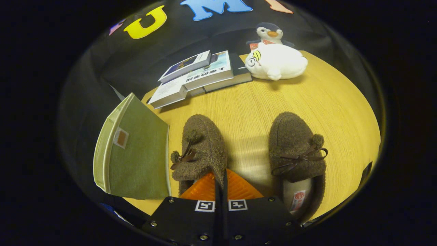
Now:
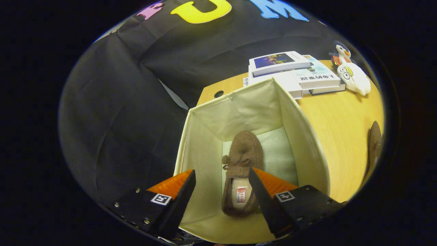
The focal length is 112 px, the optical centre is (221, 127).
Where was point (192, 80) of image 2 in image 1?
[136, 88]
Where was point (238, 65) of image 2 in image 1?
hidden
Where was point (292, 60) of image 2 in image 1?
[193, 62]
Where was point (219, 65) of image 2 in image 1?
[154, 73]
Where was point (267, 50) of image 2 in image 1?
[194, 54]
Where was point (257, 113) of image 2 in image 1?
hidden
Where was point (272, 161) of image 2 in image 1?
hidden
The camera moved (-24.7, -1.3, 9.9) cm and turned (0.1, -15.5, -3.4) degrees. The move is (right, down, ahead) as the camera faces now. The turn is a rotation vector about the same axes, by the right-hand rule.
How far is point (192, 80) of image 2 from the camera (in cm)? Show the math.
Same point in image 1: (136, 88)
Lens distortion: too large to triangulate
Depth by eye ≈ 70.8 cm
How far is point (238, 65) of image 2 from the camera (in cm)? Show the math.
Same point in image 1: hidden, so can't triangulate
Depth by eye ≈ 57.0 cm
